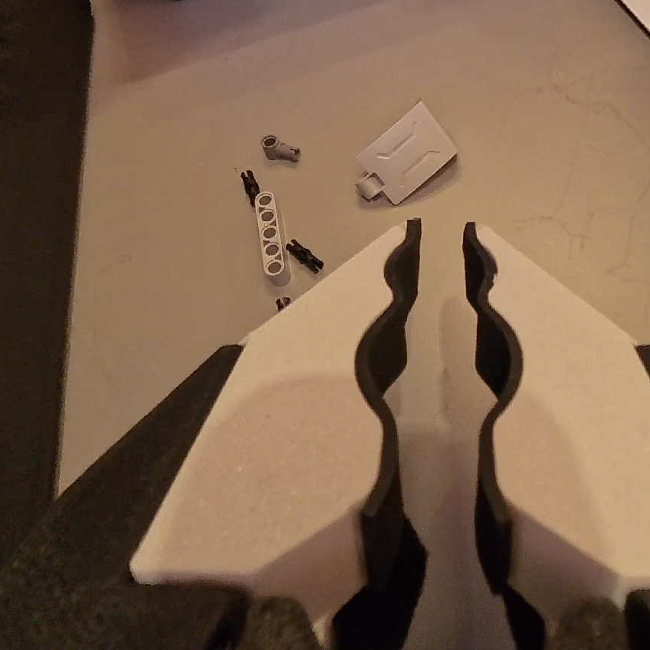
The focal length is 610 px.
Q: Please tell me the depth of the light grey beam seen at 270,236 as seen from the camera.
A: 239mm
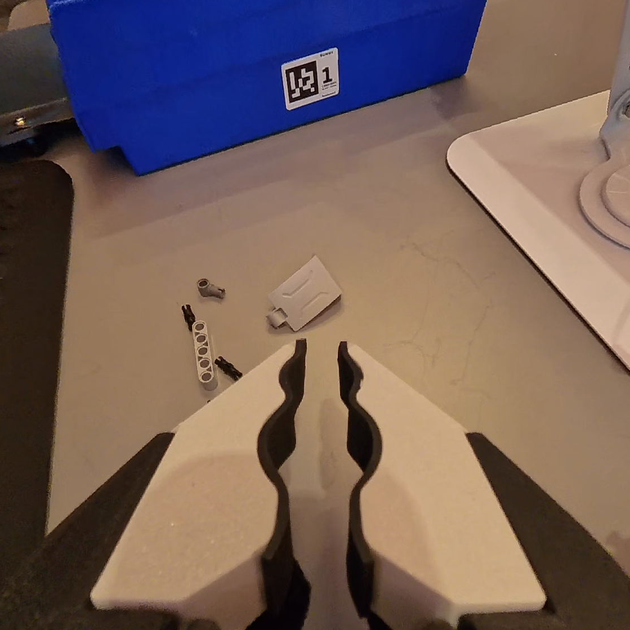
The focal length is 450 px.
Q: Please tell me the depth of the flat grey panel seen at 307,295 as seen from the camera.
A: 241mm
